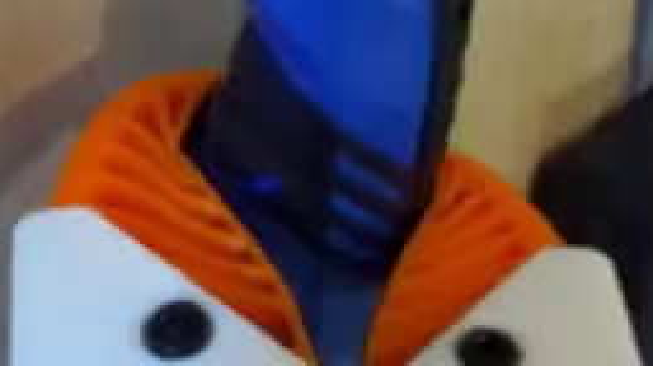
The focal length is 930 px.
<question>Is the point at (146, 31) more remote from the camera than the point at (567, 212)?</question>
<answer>no</answer>
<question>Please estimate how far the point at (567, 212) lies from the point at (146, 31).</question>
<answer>0.218 m</answer>
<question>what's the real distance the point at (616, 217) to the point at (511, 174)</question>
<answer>0.042 m</answer>
